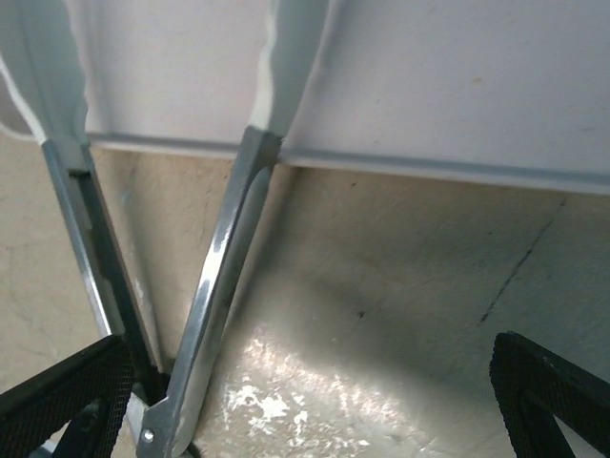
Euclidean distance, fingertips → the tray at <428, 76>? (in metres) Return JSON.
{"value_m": 0.107}
